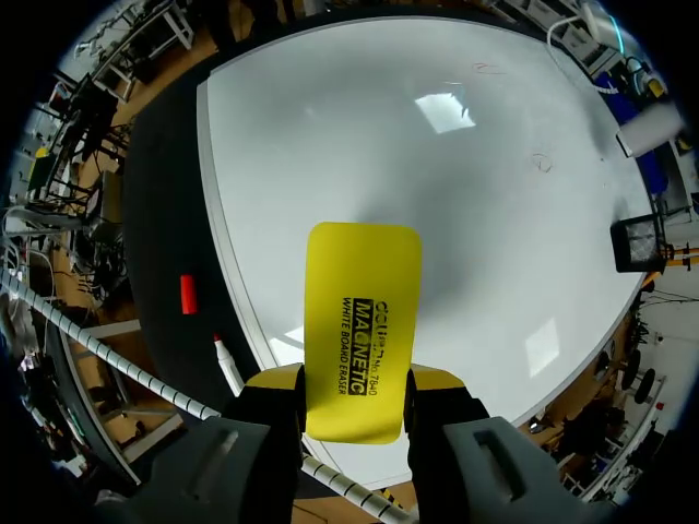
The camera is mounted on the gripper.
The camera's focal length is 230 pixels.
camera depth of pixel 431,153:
18 centimeters
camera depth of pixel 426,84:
18 centimeters
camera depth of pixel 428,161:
18 centimeters
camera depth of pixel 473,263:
18 centimeters
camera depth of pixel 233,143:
19 centimeters
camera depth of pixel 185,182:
19 centimeters
